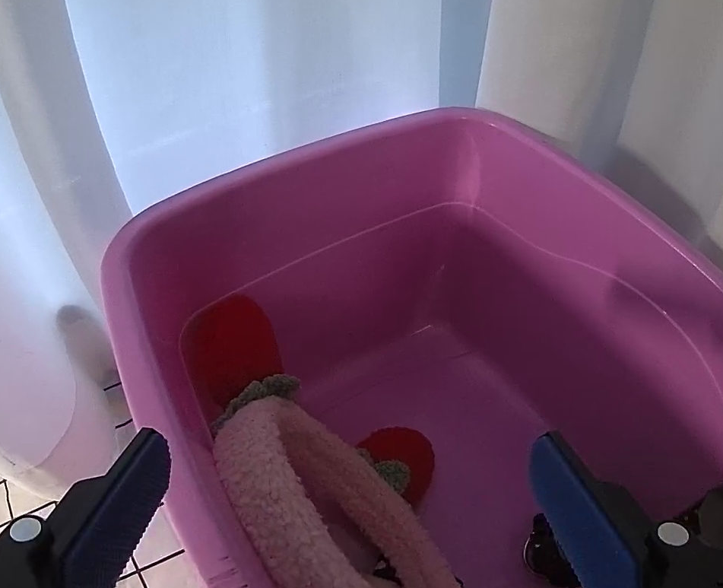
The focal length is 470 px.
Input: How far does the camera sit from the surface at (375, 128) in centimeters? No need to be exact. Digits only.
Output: 25
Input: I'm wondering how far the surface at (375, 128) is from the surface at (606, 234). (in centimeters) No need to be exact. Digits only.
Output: 14
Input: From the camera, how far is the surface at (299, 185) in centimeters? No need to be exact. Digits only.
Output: 24
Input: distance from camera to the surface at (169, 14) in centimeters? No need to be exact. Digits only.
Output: 20
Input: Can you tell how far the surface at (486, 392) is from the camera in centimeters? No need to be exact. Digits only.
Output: 35
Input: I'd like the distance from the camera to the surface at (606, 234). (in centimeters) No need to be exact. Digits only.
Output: 24
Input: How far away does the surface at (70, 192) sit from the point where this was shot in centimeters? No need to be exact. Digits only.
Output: 17
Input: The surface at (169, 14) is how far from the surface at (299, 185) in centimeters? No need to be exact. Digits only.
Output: 12
